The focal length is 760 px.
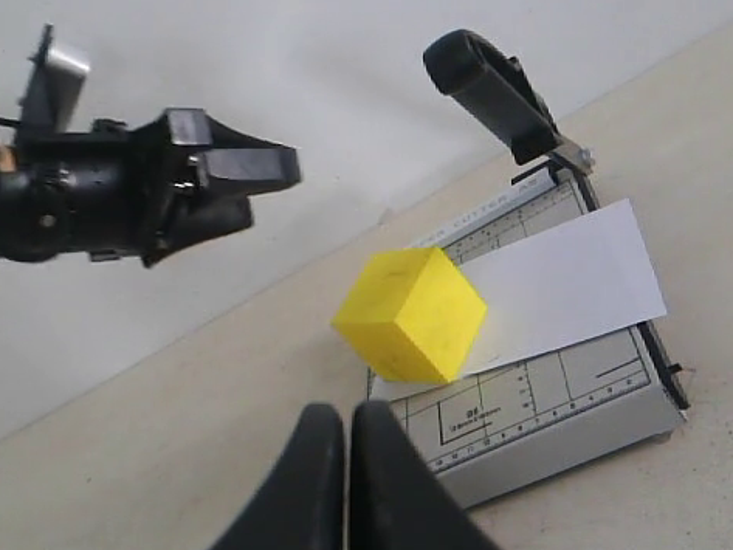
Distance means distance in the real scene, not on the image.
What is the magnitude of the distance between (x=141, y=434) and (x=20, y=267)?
8.66 inches

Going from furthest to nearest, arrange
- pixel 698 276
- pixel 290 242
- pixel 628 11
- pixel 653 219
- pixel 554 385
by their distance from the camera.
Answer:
pixel 290 242, pixel 628 11, pixel 653 219, pixel 698 276, pixel 554 385

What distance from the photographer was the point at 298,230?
0.759 meters

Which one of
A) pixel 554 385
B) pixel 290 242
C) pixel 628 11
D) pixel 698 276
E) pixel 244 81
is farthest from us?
pixel 290 242

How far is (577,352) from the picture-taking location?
420mm

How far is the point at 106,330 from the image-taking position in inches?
33.34

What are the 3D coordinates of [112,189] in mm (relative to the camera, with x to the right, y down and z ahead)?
(-134, -45, 399)

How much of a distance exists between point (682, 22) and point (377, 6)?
0.248 metres

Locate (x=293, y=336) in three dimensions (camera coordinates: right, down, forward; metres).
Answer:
(-0.067, 0.057, 0.706)

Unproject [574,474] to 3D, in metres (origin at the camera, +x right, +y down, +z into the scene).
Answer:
(0.111, 0.107, 0.416)

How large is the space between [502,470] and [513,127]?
18.9cm

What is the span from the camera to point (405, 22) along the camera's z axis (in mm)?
630

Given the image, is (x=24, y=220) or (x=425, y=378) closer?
(x=24, y=220)

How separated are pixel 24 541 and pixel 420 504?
2.587ft

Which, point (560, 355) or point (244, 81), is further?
point (244, 81)

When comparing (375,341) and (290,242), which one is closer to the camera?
(375,341)

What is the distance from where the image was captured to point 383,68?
656 millimetres

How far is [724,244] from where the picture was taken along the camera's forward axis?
463 millimetres

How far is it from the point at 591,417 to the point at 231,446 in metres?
0.345

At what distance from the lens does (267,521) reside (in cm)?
8.3

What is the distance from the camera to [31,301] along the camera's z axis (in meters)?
0.823

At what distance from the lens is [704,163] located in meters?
0.524

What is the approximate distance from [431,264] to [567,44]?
0.953ft
